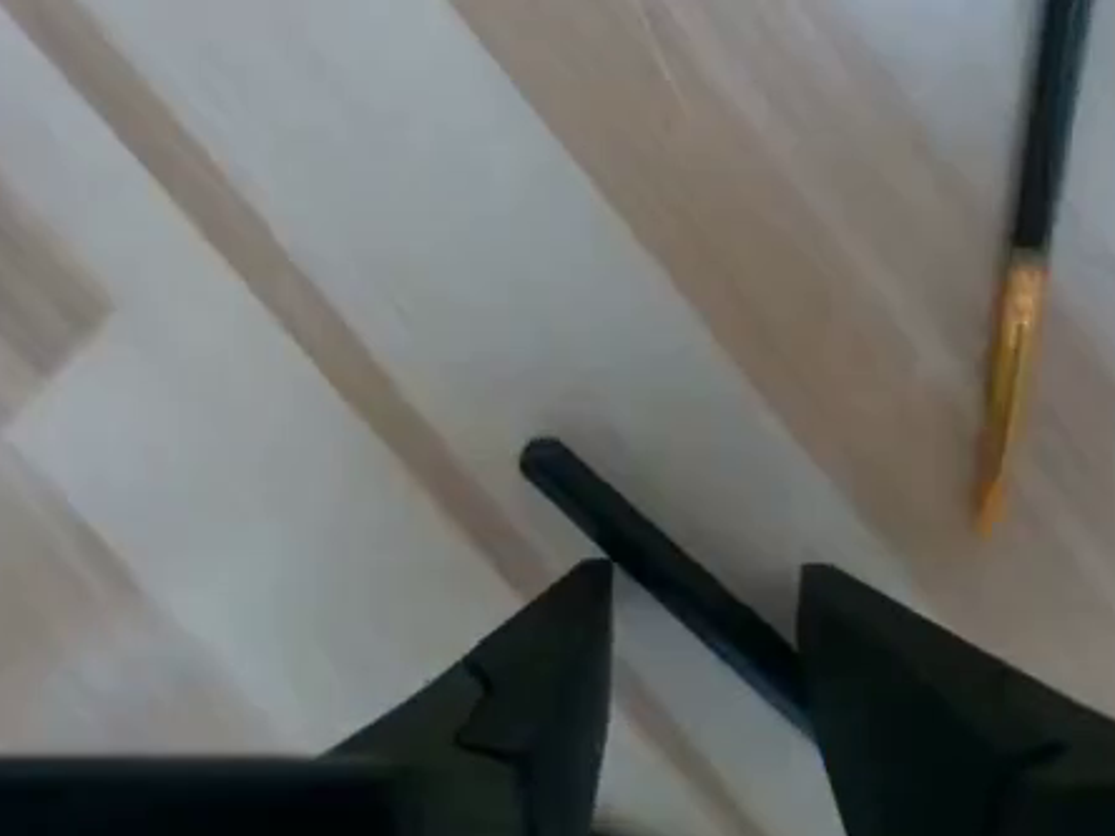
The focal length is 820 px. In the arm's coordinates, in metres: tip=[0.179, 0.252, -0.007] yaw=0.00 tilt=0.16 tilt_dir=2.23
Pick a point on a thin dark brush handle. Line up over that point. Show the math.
Thin dark brush handle: pixel (656, 576)
Where the gripper would land: (709, 589)
Error right in the picture ~ -0.007 m
Error up in the picture ~ 0.001 m
Picture right, in the arm's axes = (cos(yaw), sin(yaw)) = (cos(0.00), sin(0.00)) = (1.000, 0.000)
Picture up, in the arm's axes = (-sin(yaw), cos(yaw)) = (0.000, 1.000)
Move = error right * picture right + error up * picture up = -0.007 * (1.000, 0.000) + 0.001 * (0.000, 1.000) = (-0.007, 0.001) m
New position = tip + move = (0.179, 0.252) + (-0.007, 0.001) = (0.172, 0.253) m
Length of the move = sqrt((-0.007)**2 + 0.001**2) = 0.007 m
Lined up before moving (within 0.02 m)? 0.007 < 0.02, so yes
